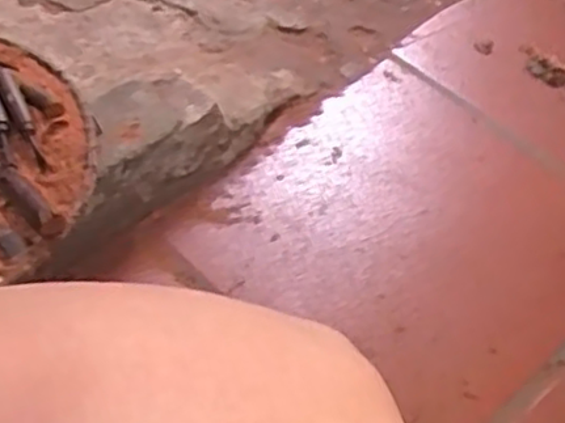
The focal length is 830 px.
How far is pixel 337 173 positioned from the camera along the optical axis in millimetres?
1058

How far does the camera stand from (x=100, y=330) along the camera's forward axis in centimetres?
23.6

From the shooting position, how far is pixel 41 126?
86.0 cm

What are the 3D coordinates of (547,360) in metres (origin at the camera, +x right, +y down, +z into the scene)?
(0.284, 0.161, 0.900)

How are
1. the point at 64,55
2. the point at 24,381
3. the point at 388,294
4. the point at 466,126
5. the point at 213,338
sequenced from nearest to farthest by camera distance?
1. the point at 24,381
2. the point at 213,338
3. the point at 388,294
4. the point at 64,55
5. the point at 466,126

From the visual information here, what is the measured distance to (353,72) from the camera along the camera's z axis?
4.013 ft

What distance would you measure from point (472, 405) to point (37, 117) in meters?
0.539

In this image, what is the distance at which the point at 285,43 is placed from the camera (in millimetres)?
1230

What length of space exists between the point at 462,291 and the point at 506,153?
281 millimetres

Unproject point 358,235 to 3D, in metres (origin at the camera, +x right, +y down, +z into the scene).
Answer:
(0.091, 0.028, 0.991)

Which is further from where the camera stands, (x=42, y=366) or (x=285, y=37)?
(x=285, y=37)

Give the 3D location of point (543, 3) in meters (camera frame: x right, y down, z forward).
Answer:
(0.462, -0.369, 1.475)

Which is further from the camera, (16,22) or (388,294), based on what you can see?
(16,22)

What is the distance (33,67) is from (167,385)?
2.538 ft

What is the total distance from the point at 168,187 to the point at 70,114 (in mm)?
141

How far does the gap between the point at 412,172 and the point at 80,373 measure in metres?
0.902

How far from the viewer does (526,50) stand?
1.336 meters

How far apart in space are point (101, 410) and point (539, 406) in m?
0.719

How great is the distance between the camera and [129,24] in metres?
1.166

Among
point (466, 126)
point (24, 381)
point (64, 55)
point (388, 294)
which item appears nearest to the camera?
point (24, 381)

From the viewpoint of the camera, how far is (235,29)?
4.007ft

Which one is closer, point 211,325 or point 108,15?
point 211,325

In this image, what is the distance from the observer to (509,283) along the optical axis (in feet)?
3.192
